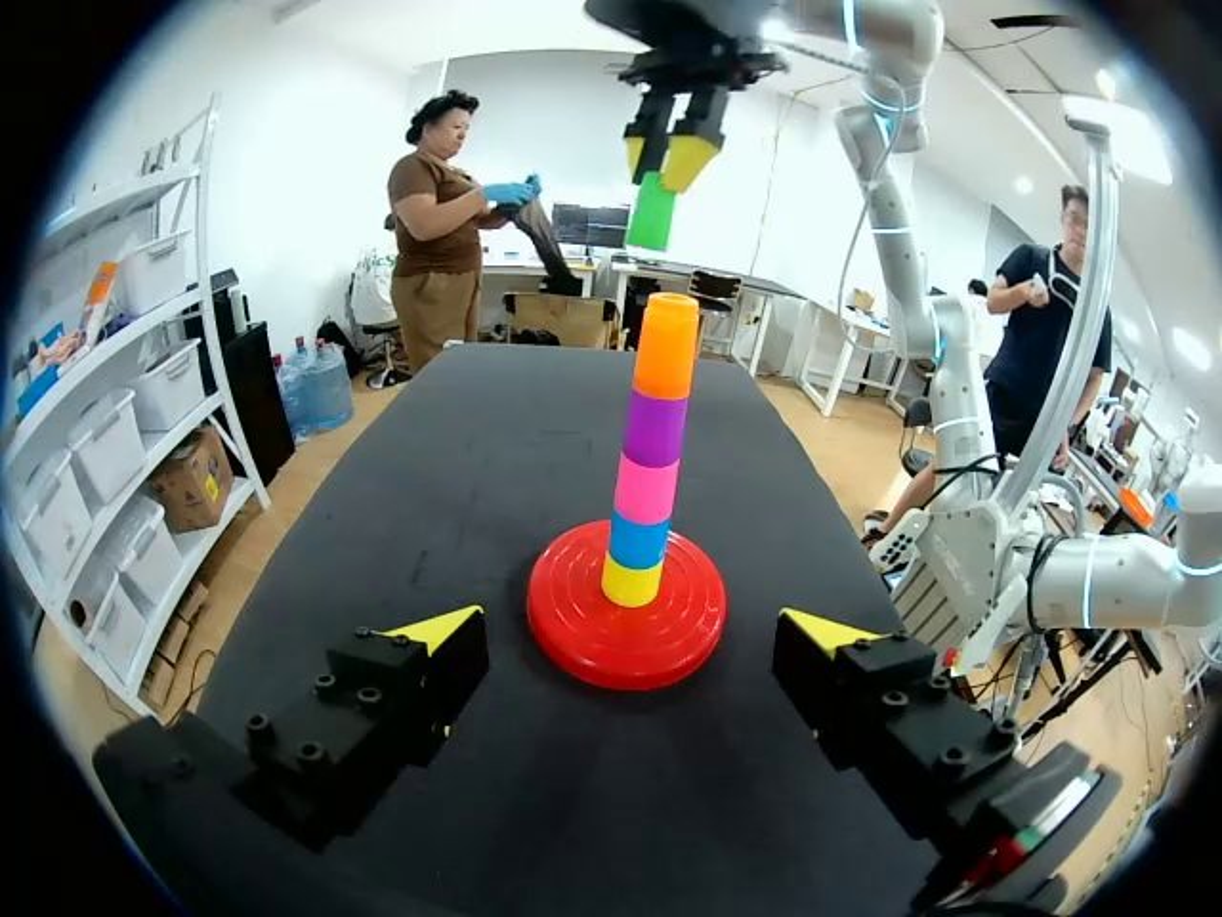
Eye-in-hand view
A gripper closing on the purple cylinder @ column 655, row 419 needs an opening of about 3 cm.
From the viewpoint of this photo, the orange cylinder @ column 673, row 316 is 20 cm away.
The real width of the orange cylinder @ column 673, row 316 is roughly 3 cm.
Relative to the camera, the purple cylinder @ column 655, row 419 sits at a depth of 23 cm.
